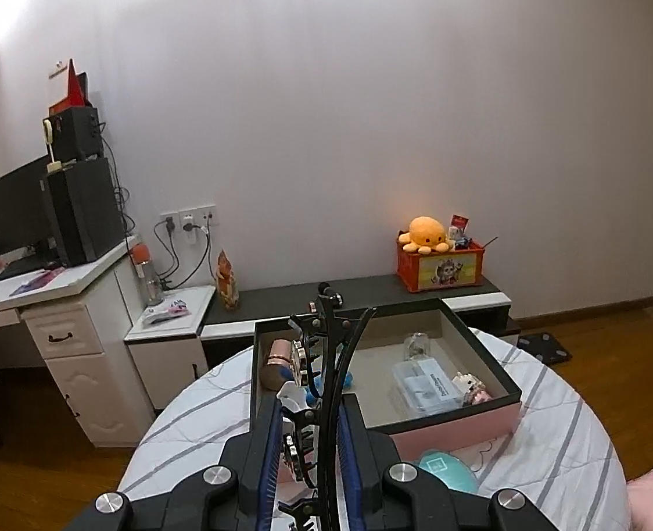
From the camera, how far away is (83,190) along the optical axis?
105.6 centimetres

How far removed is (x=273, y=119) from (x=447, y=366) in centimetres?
118.4

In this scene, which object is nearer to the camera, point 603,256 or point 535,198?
point 535,198

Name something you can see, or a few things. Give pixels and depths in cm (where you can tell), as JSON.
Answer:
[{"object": "black toothed hair clip", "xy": [330, 395], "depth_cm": 10.6}, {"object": "copper cylinder", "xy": [278, 364], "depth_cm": 42.1}, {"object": "clear case", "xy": [423, 387]}, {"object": "desk", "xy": [40, 291], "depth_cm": 88.5}]

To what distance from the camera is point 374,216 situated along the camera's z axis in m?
1.497

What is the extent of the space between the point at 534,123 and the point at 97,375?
2.119m

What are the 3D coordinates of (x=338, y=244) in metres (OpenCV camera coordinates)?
(0.053, -0.089, 1.520)

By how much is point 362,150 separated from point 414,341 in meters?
1.113

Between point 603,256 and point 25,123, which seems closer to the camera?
point 25,123

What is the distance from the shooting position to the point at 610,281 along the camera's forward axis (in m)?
1.741

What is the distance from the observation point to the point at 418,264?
4.430 ft

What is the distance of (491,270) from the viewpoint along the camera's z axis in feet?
5.358

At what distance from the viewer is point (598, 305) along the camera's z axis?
179.3 centimetres

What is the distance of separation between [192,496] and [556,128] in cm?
195.1

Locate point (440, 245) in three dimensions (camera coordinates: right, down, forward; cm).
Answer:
(43.6, -8.3, 133.4)

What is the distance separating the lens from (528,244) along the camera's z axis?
63.29 inches

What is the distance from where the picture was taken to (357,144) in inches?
54.84

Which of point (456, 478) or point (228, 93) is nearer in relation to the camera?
point (456, 478)
